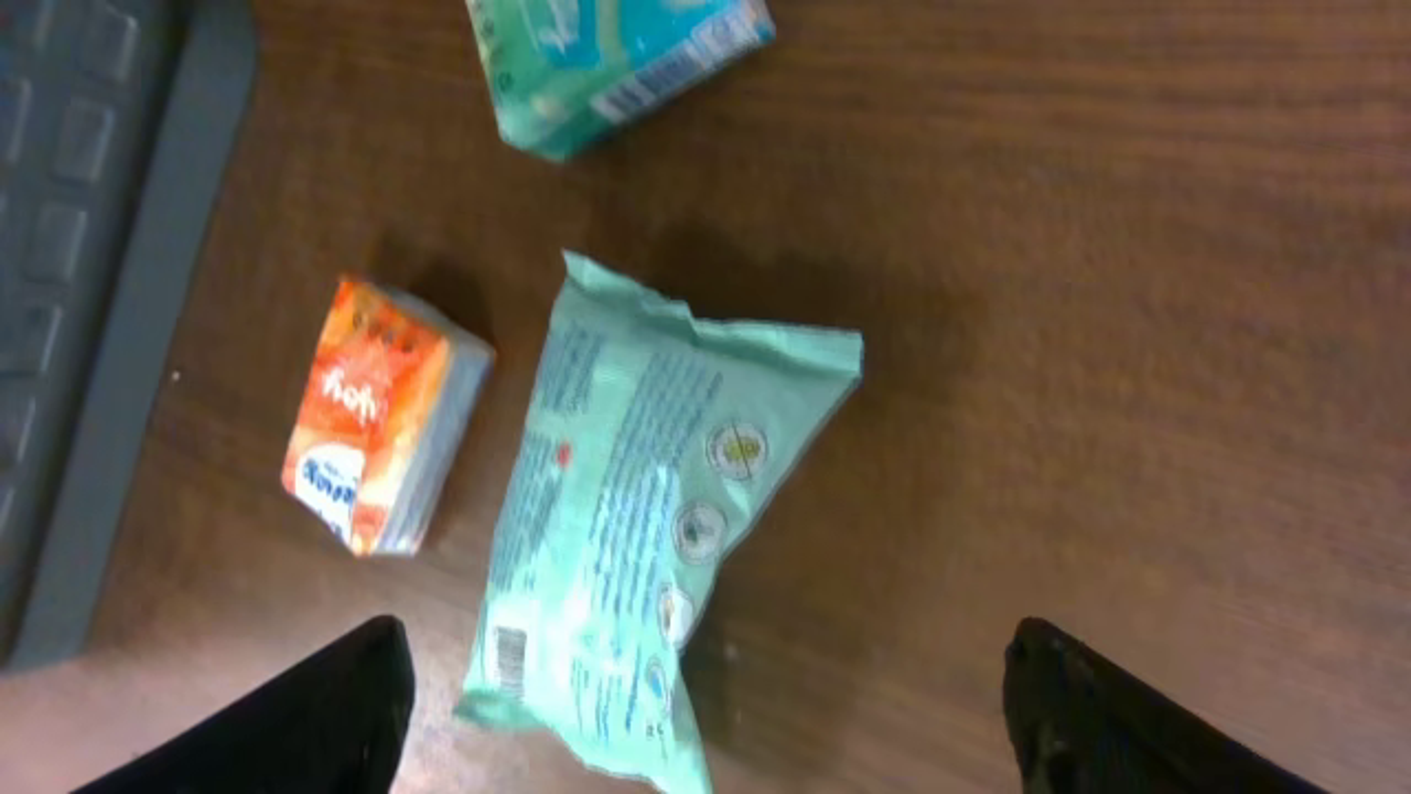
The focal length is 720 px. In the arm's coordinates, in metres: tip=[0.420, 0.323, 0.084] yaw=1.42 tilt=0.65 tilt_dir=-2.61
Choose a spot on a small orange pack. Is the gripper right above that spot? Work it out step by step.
Small orange pack: at (400, 373)
Spot straight below the gripper: (857, 556)
Offset right in the picture: about -0.131 m
Offset up in the picture: about 0.048 m
Picture right, in the arm's axes = (cos(yaw), sin(yaw)) = (cos(1.42), sin(1.42)) = (0.150, 0.989)
Picture up, in the arm's axes = (-sin(yaw), cos(yaw)) = (-0.989, 0.150)
Move = offset right * picture right + offset up * picture up = -0.131 * (0.150, 0.989) + 0.048 * (-0.989, 0.150) = (-0.067, -0.122) m
Goal = tip + move = (0.420, 0.323) + (-0.067, -0.122) = (0.353, 0.201) m
Length of the move = sqrt((-0.067)^2 + (-0.122)^2) = 0.139 m
Lined up (within 0.02 m)? 0.139 >= 0.02, so no
